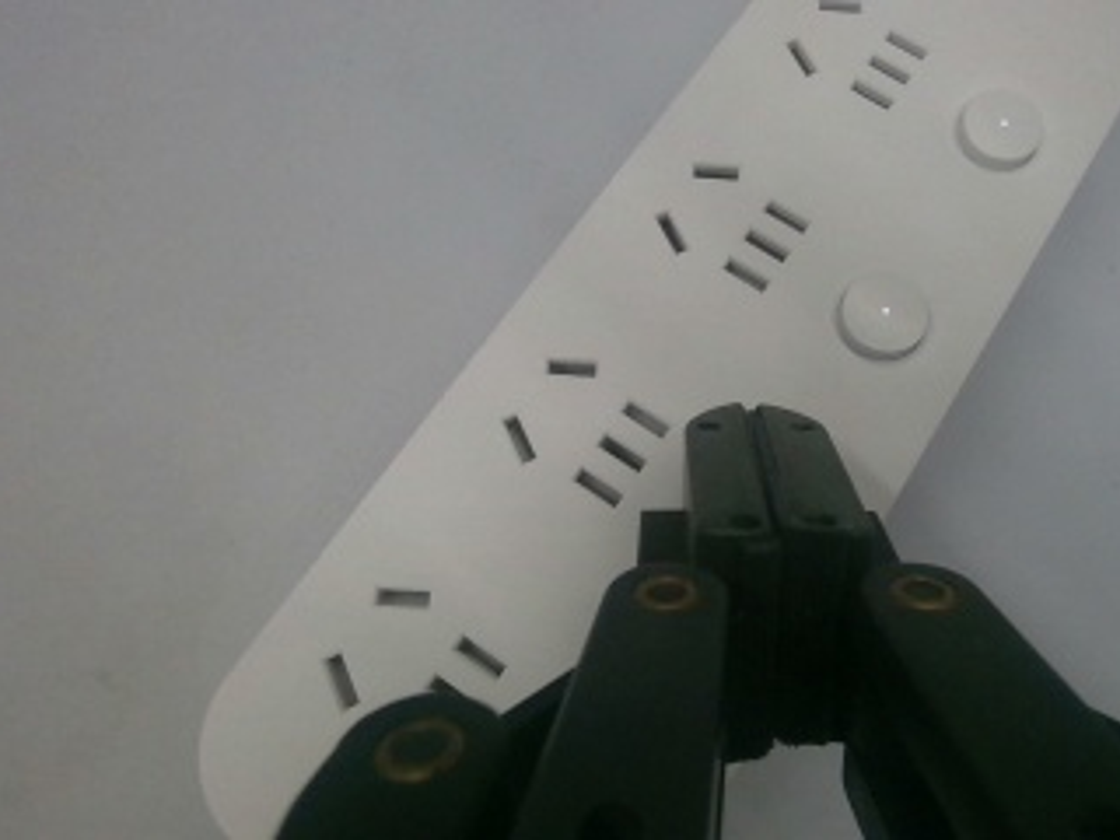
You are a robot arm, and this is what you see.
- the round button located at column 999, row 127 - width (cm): 1.4
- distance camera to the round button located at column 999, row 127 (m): 0.132
